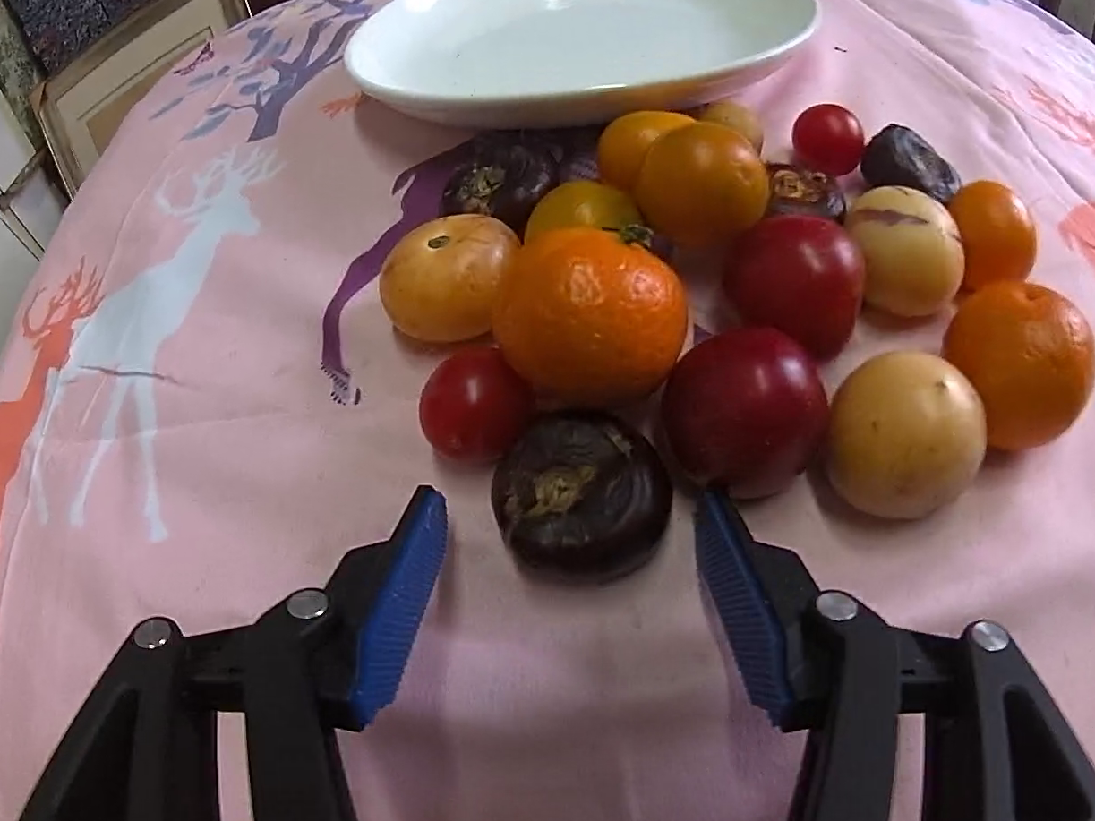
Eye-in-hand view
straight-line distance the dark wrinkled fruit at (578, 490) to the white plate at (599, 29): 11 in
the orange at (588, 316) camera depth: 5 in
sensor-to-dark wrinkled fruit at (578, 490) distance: 5 in
